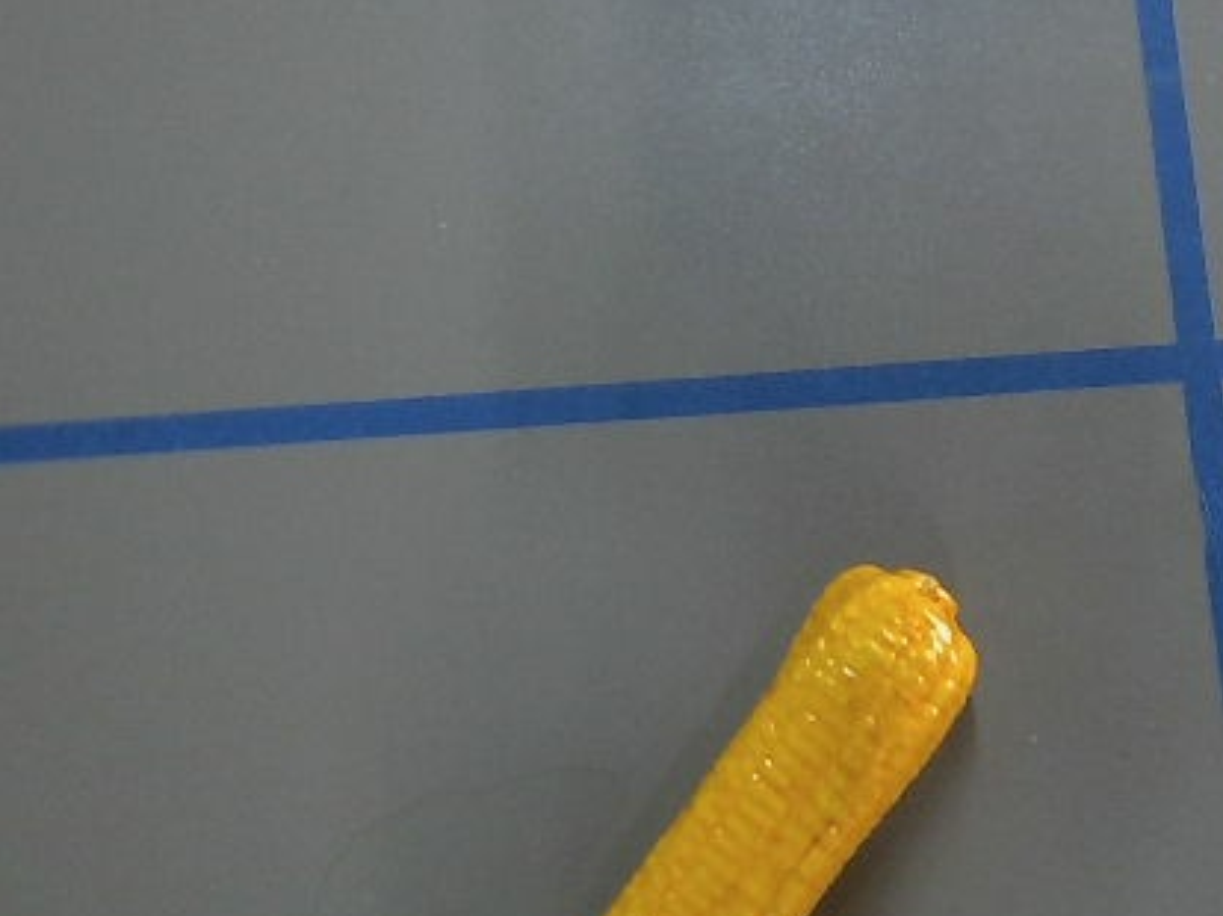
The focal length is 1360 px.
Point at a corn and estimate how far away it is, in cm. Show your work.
Location: (875, 681)
Edge pixels: (714, 769), (846, 859)
Size in the image = sqrt((846 - 714)**2 + (859 - 769)**2) = 160 px
Actual size ~ 3.4 cm
Distance = focal length * actual size / size in the image = 1360 * 3.4 / 160 = 28.9 cm
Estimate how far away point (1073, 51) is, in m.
0.35
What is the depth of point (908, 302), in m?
0.33
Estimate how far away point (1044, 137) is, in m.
0.34
